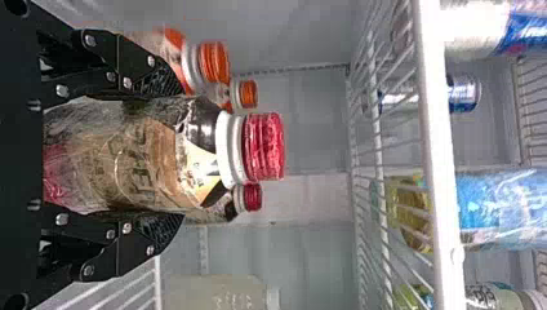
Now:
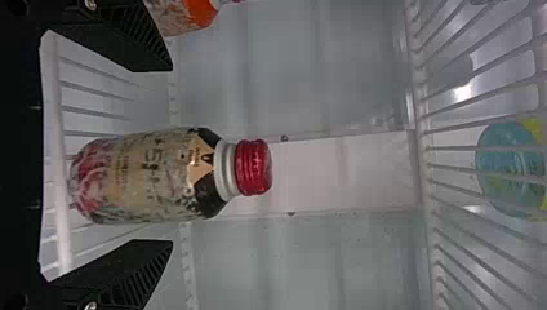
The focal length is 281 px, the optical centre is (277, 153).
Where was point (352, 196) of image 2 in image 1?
[311, 212]
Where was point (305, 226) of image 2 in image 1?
[281, 231]
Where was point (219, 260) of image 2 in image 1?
[224, 252]
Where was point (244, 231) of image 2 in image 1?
[241, 233]
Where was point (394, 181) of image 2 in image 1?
[337, 204]
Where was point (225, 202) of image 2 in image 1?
[238, 214]
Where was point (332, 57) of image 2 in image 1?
[302, 123]
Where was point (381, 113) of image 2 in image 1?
[331, 160]
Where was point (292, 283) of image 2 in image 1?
[272, 268]
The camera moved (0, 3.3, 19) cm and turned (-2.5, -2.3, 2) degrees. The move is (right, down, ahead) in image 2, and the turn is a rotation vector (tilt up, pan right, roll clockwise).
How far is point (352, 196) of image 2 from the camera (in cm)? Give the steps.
In image 1: (311, 212)
Lens distortion: small
Corrected for the turn = (311, 212) rotated by (2.5, 2.3, -2) degrees = (324, 198)
Shift in x = 324 - 352 = -28 px
Pixels from centre = 324 - 277 = 47 px
Depth = (focal length * move right - pixels from centre * move ahead) / shift = (281 * 0 - 47 * 19) / (-28) = (0 - 893) / (-28) = -893 / (-28) = 31.9 cm
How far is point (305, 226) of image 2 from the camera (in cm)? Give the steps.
In image 1: (281, 231)
Lens distortion: small
Corrected for the turn = (281, 231) rotated by (2.5, 2.3, -2) degrees = (295, 218)
Shift in x = 295 - 305 = -10 px
Pixels from centre = 295 - 277 = 18 px
Depth = (focal length * move right - pixels from centre * move ahead) / shift = (281 * 0 - 18 * 19) / (-10) = (0 - 342) / (-10) = -342 / (-10) = 34.2 cm
